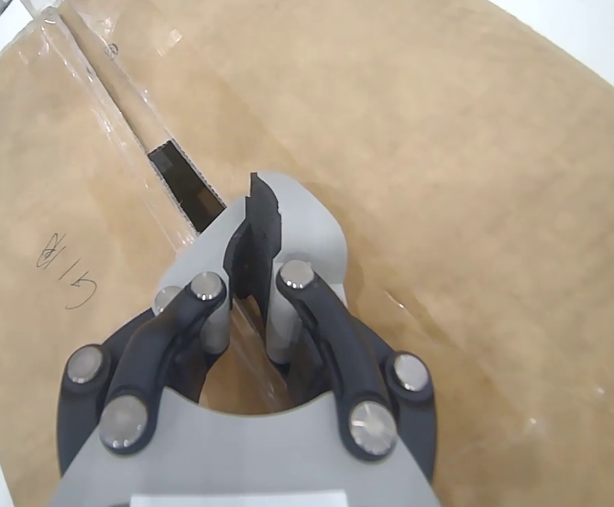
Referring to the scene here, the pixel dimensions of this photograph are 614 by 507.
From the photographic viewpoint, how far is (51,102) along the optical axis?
136mm

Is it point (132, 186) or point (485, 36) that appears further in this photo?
point (132, 186)

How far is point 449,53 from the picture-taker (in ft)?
0.342

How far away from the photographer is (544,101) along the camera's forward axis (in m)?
0.100

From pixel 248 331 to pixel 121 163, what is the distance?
90 mm

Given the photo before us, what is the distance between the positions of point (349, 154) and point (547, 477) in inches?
4.23

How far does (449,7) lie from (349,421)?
4.86 inches

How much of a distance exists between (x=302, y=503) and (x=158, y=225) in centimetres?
10.4

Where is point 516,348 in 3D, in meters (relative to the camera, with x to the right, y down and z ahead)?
(0.060, 0.028, 0.107)

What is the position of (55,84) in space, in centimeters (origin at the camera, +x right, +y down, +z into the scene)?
(-12.8, -8.4, 13.7)

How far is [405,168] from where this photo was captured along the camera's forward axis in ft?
0.352

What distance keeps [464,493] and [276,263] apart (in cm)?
8.5

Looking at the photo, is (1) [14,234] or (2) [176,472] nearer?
(2) [176,472]

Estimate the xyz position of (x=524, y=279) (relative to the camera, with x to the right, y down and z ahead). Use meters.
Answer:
(0.063, 0.008, 0.106)

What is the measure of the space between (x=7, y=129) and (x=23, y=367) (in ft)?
0.384

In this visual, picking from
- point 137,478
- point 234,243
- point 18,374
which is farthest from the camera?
point 18,374

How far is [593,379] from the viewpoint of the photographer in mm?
103

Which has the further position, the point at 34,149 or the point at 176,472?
the point at 34,149

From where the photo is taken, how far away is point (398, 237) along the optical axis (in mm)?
112

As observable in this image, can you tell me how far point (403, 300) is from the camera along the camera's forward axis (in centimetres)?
11.4

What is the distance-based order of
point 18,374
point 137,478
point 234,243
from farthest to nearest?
1. point 18,374
2. point 234,243
3. point 137,478

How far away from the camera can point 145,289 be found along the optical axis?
0.398 feet

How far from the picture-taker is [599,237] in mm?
101
